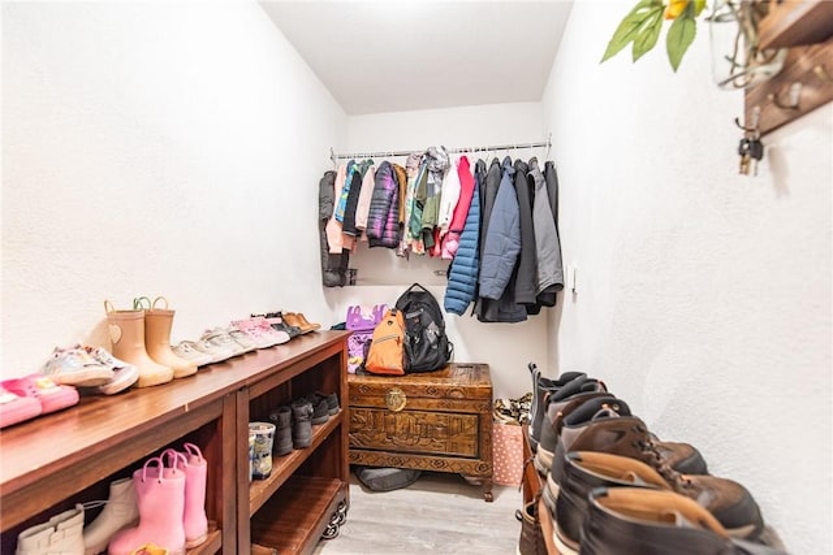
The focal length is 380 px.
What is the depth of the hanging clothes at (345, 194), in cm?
227.1
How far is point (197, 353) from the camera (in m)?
1.12
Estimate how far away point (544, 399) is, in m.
1.02
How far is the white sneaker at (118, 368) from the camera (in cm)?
86.0
